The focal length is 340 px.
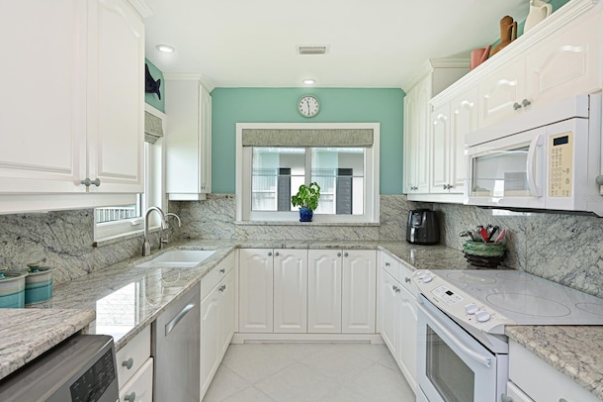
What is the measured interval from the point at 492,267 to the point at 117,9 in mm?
2421

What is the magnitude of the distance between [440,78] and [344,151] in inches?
46.3

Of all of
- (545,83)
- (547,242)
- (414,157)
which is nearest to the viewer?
(545,83)

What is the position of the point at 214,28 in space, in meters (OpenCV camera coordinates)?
(-0.56, -1.11, 2.18)

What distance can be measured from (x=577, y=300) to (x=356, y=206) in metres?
2.22

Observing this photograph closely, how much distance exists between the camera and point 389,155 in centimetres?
347

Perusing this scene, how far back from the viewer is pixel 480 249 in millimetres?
2128

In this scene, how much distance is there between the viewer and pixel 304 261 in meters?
3.05

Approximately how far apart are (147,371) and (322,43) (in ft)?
7.14

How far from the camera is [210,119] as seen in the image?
342 cm

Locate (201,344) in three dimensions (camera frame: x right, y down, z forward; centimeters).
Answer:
(-61, 87, 208)

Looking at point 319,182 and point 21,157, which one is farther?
point 319,182

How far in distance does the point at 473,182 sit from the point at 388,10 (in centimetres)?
109

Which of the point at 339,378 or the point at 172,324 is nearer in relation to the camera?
the point at 172,324

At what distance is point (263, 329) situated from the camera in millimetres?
3062

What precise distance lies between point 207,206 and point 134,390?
236cm

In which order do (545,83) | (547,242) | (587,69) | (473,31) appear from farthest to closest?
(473,31), (547,242), (545,83), (587,69)

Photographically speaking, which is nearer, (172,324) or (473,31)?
(172,324)

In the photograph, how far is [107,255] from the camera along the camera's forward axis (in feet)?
6.92

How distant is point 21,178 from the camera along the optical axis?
0.97 m

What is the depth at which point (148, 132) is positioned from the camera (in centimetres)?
277

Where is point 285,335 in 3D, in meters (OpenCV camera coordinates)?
(-0.15, 1.20, 3.07)

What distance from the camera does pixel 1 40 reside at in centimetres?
90
